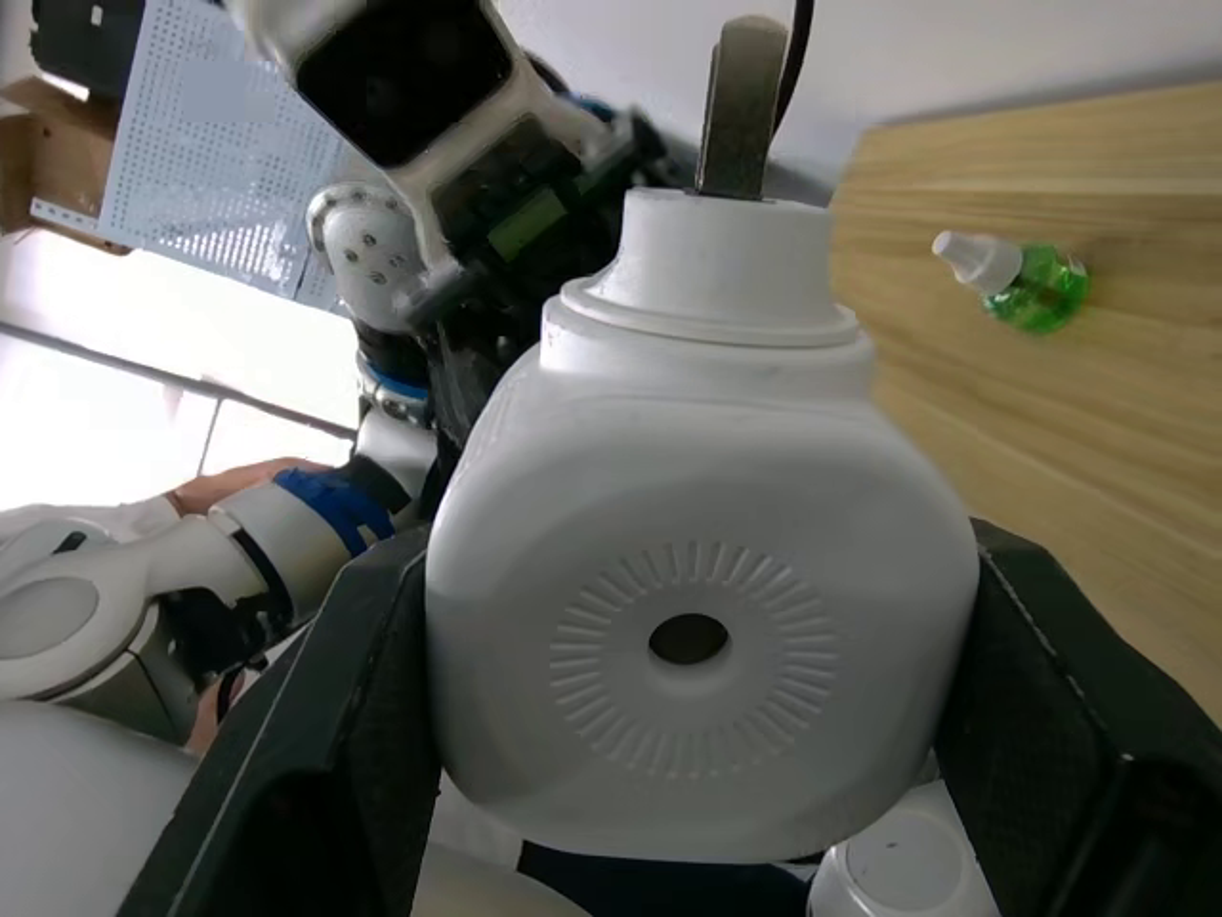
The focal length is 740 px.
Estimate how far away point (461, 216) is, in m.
0.176
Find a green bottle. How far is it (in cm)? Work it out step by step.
Pixel: (1033, 287)
Edge pixels: (956, 277), (1085, 294)
Size in pixels = √((1085 − 956)² + (294 − 277)²) = 130 px
Physical size ≈ 6.3 cm
Distance = focal length × physical size ÷ size in pixels = 740 × 6.3 ÷ 130 = 35.9 cm
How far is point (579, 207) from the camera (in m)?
0.180
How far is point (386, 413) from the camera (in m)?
0.347
